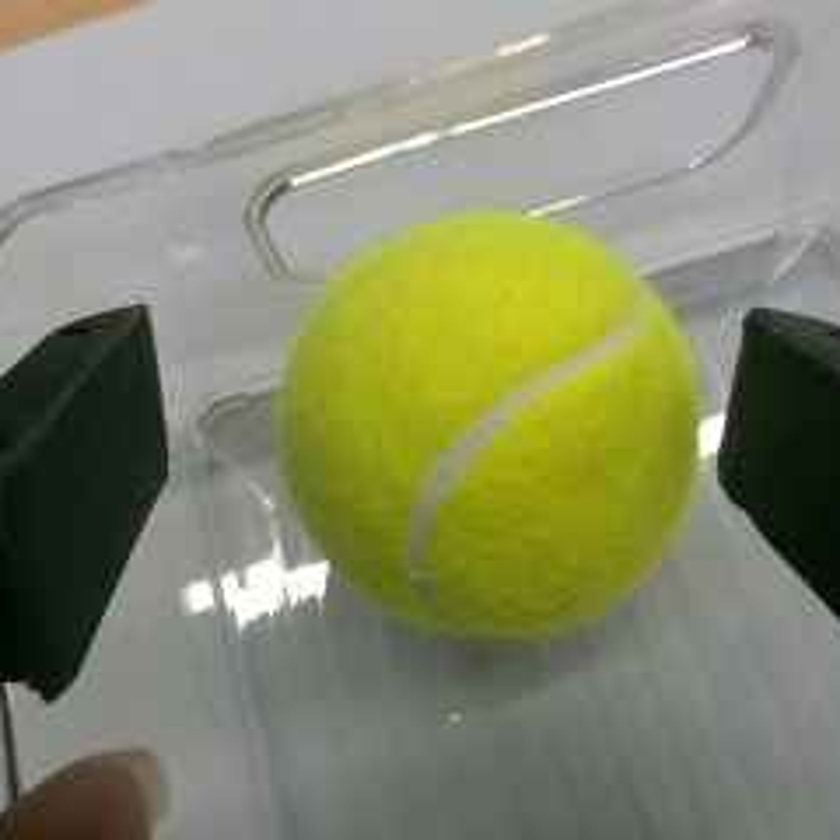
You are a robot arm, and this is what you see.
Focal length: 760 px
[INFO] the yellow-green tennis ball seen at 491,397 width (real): 5.7 centimetres
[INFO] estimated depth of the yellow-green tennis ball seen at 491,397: 9.8 centimetres
